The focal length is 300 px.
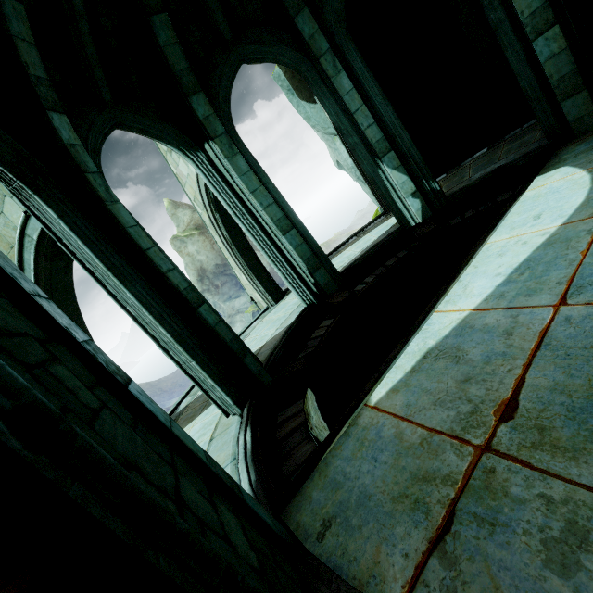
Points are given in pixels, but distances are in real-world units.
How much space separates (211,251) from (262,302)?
41.6 meters

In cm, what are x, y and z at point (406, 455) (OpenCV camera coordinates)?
(94, 136, 253)

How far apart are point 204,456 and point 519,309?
10.8 ft

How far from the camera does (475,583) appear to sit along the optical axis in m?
1.62

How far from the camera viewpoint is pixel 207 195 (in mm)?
8523

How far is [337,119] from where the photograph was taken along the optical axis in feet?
24.4

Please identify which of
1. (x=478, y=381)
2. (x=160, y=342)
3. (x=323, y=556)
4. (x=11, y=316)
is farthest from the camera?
(x=160, y=342)

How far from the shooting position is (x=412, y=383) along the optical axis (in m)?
3.19

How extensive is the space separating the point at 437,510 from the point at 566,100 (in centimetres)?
728

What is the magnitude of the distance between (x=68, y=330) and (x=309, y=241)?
637 cm

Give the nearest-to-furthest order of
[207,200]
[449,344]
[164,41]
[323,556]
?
1. [323,556]
2. [449,344]
3. [164,41]
4. [207,200]

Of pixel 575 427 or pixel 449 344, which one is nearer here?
pixel 575 427

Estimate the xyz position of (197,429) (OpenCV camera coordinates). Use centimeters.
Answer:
(-197, 265, 591)

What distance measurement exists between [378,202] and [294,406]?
8.77m

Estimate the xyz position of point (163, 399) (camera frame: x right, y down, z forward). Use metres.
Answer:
(-27.59, 21.44, 61.53)

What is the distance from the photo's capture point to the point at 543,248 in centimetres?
361

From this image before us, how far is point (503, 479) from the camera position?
1.93 metres

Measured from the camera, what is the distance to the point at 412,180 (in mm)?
7527

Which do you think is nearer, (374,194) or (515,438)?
(515,438)

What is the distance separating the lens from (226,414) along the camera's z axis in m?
5.40

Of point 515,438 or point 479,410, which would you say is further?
point 479,410

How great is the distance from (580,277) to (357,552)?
3177 mm

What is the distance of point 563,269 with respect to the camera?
3.12m
